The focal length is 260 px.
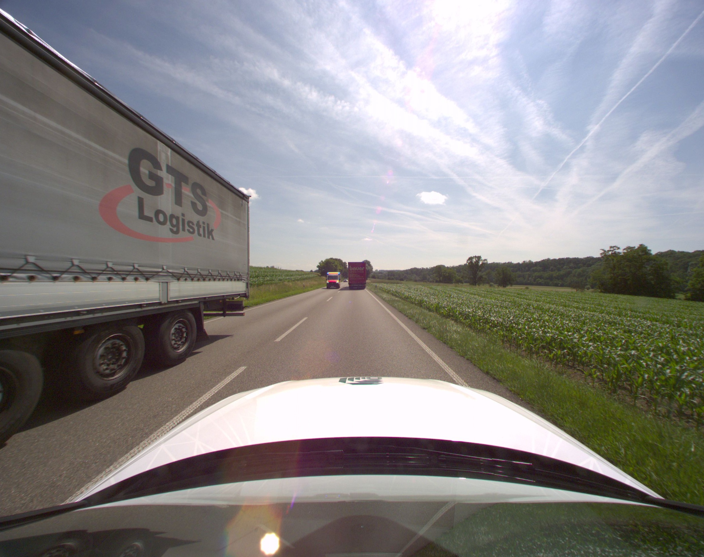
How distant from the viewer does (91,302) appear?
3.20 m

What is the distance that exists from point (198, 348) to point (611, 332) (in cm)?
1444

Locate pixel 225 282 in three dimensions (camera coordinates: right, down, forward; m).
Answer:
(-3.28, 0.13, 6.58)

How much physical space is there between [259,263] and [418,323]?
222 inches

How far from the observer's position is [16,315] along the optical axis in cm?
255

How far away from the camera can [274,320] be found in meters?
9.99

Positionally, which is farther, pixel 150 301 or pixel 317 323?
pixel 317 323

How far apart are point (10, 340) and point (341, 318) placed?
8.21 m

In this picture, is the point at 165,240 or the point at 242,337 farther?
the point at 242,337

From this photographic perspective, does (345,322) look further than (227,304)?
Yes

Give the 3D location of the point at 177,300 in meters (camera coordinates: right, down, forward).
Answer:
(-3.23, 0.42, 4.73)

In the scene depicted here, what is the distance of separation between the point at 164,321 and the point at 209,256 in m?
1.73

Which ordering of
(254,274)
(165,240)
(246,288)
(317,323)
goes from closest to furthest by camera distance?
(165,240), (246,288), (254,274), (317,323)

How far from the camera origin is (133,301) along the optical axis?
3.80 m

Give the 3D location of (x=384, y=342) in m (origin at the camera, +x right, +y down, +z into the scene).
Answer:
(0.65, 1.52, 6.21)

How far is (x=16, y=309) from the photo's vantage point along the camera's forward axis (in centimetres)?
250

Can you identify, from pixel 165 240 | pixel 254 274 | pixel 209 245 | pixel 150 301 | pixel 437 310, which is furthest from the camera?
pixel 437 310

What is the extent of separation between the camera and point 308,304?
53.9ft

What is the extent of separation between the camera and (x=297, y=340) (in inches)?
259

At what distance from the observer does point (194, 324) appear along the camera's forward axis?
5.43 meters

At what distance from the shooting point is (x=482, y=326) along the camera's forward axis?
1035cm

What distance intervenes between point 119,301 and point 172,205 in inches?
73.6

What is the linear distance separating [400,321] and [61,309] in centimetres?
812
